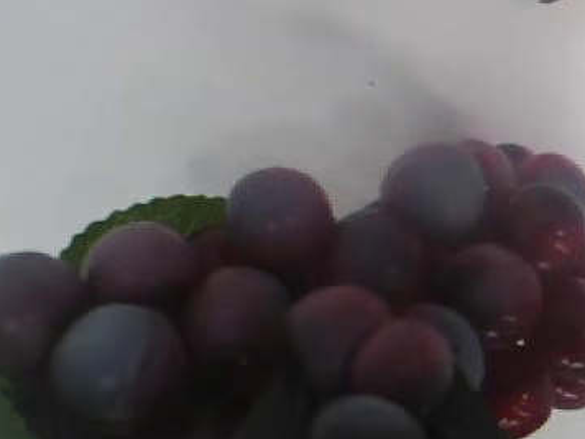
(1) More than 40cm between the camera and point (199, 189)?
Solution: Nope
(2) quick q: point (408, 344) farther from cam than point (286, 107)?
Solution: Nope
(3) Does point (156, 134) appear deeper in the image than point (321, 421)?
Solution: Yep
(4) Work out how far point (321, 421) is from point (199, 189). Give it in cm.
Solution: 16.1
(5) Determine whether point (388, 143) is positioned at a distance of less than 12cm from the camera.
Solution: Nope
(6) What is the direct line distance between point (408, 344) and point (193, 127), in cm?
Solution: 15.5
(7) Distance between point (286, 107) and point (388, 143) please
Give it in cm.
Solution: 3.3
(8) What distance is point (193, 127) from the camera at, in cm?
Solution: 24.1
